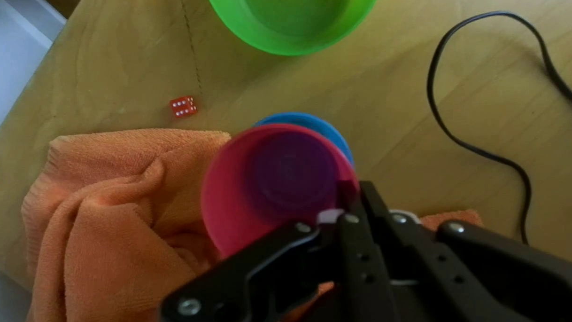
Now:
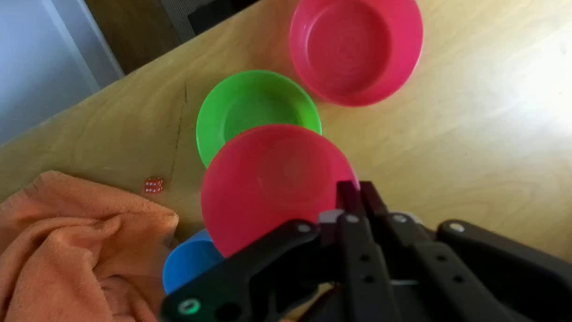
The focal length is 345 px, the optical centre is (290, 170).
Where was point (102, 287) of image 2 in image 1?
[170, 245]
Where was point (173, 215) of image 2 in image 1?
[222, 133]
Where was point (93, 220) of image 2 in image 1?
[130, 177]
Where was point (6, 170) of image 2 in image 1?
[15, 158]
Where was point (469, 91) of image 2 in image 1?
out of view
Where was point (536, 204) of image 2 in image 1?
out of view
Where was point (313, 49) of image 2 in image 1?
out of view
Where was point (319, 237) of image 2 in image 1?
on the gripper
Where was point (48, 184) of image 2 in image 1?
[63, 152]
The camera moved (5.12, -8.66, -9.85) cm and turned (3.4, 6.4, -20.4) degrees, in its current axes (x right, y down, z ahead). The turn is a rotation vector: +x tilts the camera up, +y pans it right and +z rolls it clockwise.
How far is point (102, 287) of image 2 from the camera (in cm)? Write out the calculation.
In image 1: (170, 245)
Lens distortion: small
With the camera's turn undone = (170, 245) rotated by (-3.4, -6.4, 20.4) degrees = (100, 214)
Parallax in y = 214 - 287 = -73 px
Pixels from centre = 214 - 170 = 44 px
Depth = (focal length * move down - pixels from centre * move ahead) / parallax = (345 * (-8.66) - 44 * (-9.85)) / (-73) = (-2987.7 - (-433.4)) / (-73) = -2554.3 / (-73) = 35.0 cm
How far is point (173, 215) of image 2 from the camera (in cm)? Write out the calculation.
In image 1: (222, 133)
Lens distortion: small
With the camera's turn undone = (222, 133) rotated by (-3.4, -6.4, 20.4) degrees = (196, 124)
Parallax in y = 124 - 215 = -91 px
Pixels from centre = 124 - 170 = -46 px
Depth = (focal length * move down - pixels from centre * move ahead) / parallax = (345 * (-8.66) - (-46) * (-9.85)) / (-91) = (-2987.7 - 453.1) / (-91) = -3440.8 / (-91) = 37.8 cm
